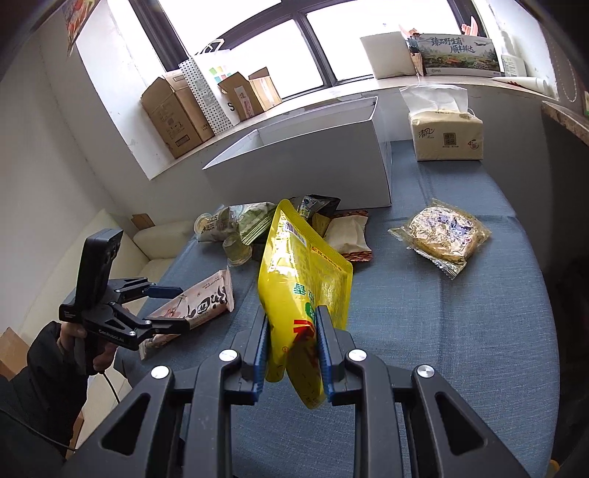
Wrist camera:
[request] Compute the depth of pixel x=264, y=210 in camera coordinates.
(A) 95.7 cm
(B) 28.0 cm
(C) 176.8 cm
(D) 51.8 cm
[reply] B
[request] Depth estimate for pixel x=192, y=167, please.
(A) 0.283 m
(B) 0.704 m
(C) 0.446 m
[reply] B
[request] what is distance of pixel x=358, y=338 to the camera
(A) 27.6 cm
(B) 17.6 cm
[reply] B
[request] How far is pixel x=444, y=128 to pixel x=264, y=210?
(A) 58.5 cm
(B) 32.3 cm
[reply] B
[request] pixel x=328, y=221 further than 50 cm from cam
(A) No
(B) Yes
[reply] A
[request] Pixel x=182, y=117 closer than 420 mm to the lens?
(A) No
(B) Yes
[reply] A
